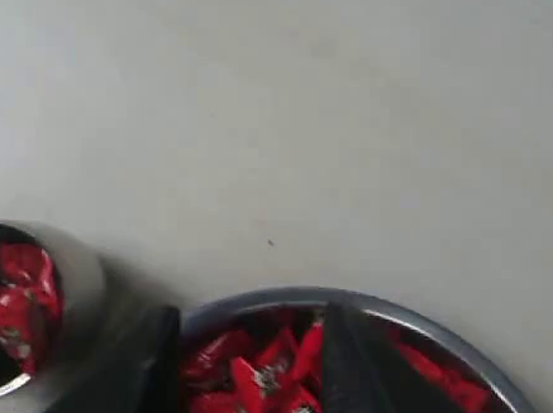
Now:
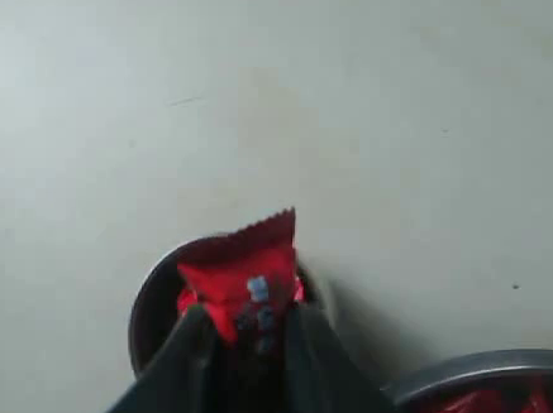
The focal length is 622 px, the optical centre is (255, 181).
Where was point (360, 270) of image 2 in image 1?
[131, 241]
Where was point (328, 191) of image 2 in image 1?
[98, 171]
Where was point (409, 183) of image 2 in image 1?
[171, 157]
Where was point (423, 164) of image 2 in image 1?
[183, 139]
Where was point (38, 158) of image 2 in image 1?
out of view
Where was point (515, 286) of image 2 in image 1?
[266, 238]
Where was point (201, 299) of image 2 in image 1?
on the gripper
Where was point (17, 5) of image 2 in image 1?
out of view
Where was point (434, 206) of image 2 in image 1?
[194, 176]
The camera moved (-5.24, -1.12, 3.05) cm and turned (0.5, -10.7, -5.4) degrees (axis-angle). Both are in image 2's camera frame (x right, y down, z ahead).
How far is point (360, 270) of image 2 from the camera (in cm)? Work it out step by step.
Same point in image 1: (131, 241)
Lens distortion: small
Corrected for the turn = (131, 241) rotated by (-0.5, 10.7, 5.4) degrees = (243, 239)
Disparity in x = 243 − 360 = -117 px
Pixels from centre = 243 − 255 = -12 px
Depth = (focal length × move right − pixels from centre × move ahead) / disparity = (622 × (-5.24) − (-12) × 3.05) / (-117) = (-3259.28 − (-36.6)) / (-117) = -3222.68 / (-117) = 27.5 cm
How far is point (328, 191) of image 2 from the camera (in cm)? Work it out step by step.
Same point in image 1: (98, 171)
Lens distortion: small
Corrected for the turn = (98, 171) rotated by (-0.5, 10.7, 5.4) degrees = (218, 168)
Disparity in x = 218 − 328 = -110 px
Pixels from centre = 218 − 255 = -37 px
Depth = (focal length × move right − pixels from centre × move ahead) / disparity = (622 × (-5.24) − (-37) × 3.05) / (-110) = (-3259.28 − (-112.85)) / (-110) = -3146.43 / (-110) = 28.6 cm
